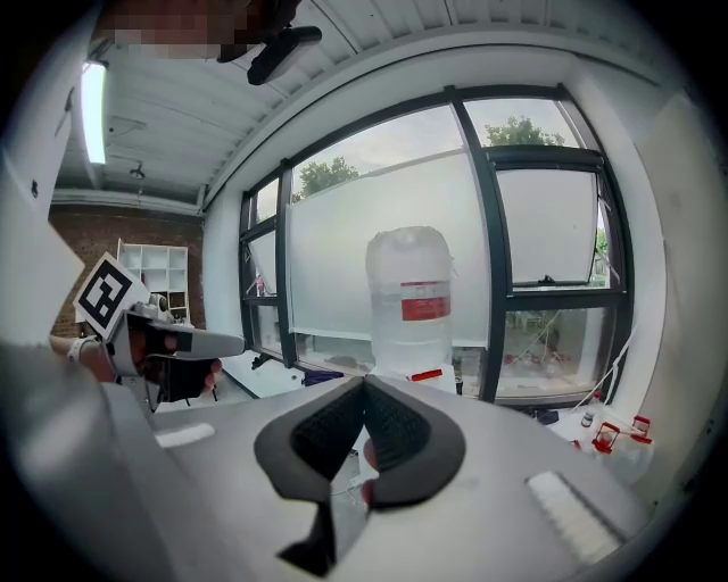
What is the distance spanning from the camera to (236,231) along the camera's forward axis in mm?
1875

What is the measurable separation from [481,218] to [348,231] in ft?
2.903

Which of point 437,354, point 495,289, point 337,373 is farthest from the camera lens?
point 337,373

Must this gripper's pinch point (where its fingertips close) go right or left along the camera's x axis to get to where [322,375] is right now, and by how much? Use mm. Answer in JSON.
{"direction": "left", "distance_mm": 315}

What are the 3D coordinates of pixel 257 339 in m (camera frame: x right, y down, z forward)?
(-1.405, 0.633, 2.007)

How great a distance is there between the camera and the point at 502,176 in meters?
0.719

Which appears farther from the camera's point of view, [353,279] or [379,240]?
[353,279]

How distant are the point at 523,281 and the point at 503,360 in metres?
0.484

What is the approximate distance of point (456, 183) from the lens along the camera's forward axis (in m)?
0.862

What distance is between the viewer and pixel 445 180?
89.1 cm

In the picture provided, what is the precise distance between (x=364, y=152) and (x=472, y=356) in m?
1.675

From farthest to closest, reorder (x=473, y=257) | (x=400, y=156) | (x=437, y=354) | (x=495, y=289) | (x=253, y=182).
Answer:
1. (x=253, y=182)
2. (x=400, y=156)
3. (x=473, y=257)
4. (x=495, y=289)
5. (x=437, y=354)

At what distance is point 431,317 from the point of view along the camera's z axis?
1.357ft

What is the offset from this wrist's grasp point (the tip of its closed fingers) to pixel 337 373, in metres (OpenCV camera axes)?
(-0.201, 0.583, 1.138)

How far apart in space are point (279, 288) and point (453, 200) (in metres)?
1.560

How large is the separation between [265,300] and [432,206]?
1.783m

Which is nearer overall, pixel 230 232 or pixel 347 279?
pixel 347 279

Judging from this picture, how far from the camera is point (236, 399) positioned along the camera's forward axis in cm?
141.3

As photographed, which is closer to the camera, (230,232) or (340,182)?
(340,182)

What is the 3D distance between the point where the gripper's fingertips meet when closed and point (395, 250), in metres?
0.380

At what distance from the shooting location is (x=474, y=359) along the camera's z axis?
0.945m

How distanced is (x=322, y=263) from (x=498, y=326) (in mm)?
1273

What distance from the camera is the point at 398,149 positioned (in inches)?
39.87

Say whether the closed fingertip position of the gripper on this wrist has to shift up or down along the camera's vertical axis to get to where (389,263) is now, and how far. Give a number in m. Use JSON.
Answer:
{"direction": "up", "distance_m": 0.128}

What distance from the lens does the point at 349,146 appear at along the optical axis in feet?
3.923

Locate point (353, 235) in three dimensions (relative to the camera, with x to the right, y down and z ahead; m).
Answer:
(-0.080, -0.407, 1.216)

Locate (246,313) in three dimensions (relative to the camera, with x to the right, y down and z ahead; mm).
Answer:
(-1529, 282, 1960)
